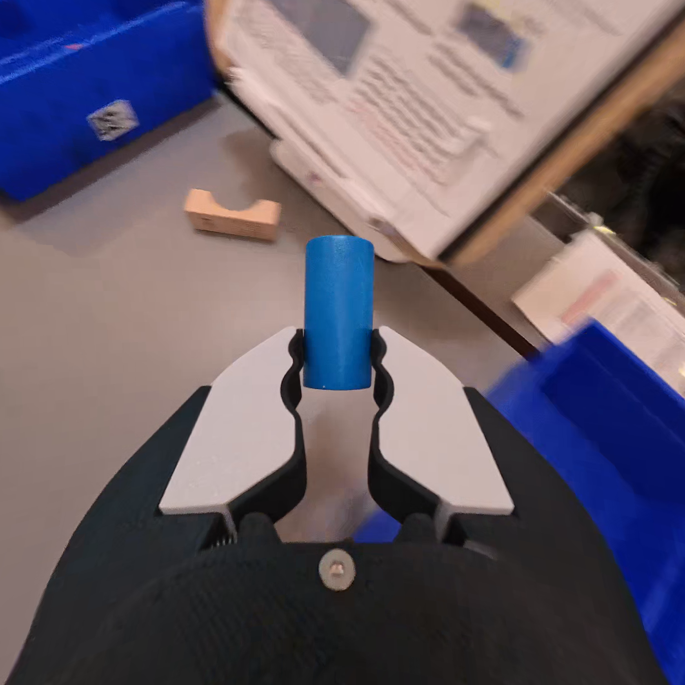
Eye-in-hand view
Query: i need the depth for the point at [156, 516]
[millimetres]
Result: 59 millimetres
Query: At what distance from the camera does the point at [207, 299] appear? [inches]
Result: 13.0 inches
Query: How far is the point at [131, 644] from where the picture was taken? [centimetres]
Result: 4.1 centimetres
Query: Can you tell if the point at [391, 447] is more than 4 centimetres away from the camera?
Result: Yes
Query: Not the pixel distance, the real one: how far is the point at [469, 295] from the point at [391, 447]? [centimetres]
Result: 34.5 centimetres
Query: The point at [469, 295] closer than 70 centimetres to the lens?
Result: Yes
